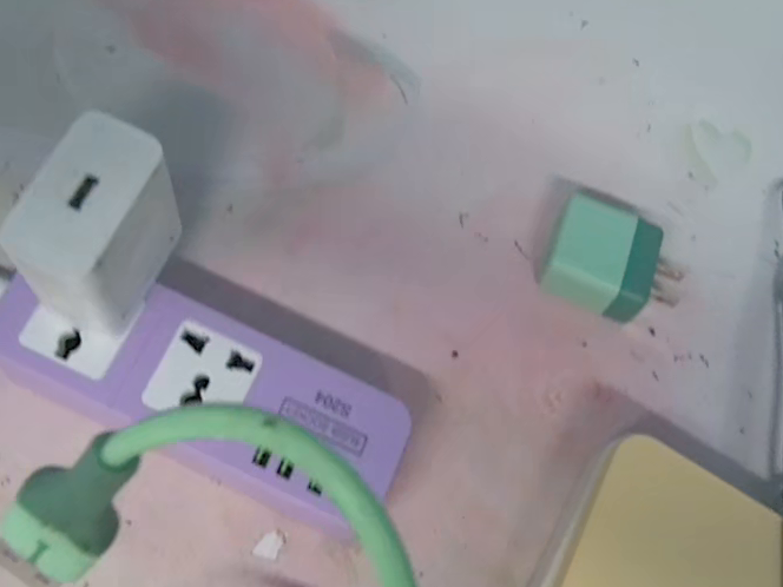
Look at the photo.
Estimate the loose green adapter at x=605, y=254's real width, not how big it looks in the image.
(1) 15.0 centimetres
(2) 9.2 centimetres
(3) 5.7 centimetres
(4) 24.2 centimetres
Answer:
3
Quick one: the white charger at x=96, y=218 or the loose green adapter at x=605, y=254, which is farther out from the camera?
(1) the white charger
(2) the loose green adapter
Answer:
2
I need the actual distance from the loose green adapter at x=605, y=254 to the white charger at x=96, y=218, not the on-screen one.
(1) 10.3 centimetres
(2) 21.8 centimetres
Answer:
2
